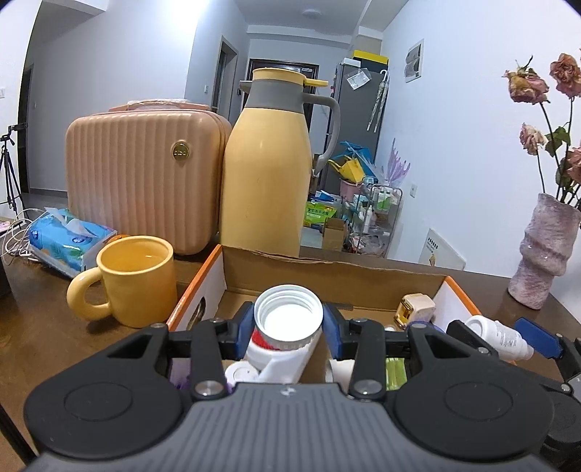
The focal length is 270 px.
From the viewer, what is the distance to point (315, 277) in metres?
0.352

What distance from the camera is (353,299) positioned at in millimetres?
365

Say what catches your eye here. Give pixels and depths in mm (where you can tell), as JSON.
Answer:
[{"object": "yellow mug", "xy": [136, 280], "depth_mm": 245}, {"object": "open cardboard box", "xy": [327, 271], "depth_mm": 348}, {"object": "yellow thermos", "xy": [267, 174], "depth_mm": 368}, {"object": "table", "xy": [33, 320]}, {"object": "white jar", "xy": [287, 323], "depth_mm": 142}]

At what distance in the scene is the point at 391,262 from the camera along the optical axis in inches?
20.77

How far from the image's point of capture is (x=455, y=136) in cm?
116.3

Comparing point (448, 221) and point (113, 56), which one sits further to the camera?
point (113, 56)

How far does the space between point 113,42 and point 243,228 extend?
126.85 inches

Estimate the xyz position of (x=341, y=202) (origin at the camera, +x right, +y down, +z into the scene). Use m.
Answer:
(0.527, -0.403, 2.693)

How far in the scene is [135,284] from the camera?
9.67 inches

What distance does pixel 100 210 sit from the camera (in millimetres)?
383

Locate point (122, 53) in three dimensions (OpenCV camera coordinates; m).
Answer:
(-1.776, -2.006, 1.941)

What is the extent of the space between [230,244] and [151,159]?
0.180 m

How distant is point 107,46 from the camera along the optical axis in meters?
1.885

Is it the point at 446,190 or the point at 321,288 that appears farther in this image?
the point at 446,190

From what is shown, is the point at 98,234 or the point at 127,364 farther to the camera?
the point at 98,234

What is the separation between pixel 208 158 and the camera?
36.0 cm

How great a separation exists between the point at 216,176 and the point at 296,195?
0.122 m

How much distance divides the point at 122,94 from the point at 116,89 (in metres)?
0.126
